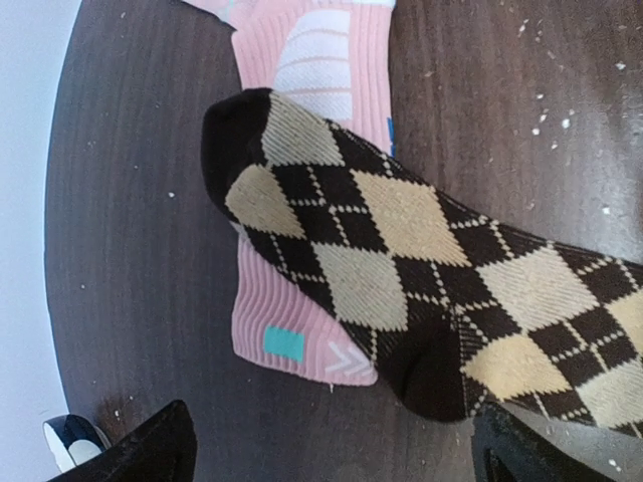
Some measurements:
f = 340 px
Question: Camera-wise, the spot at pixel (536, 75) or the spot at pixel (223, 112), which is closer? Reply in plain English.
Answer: The spot at pixel (536, 75).

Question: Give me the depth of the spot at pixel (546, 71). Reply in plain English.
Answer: Roughly 115 mm.

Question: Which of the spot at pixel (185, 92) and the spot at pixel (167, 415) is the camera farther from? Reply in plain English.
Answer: That would be the spot at pixel (185, 92).

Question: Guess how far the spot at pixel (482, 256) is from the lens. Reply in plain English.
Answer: 130 mm.

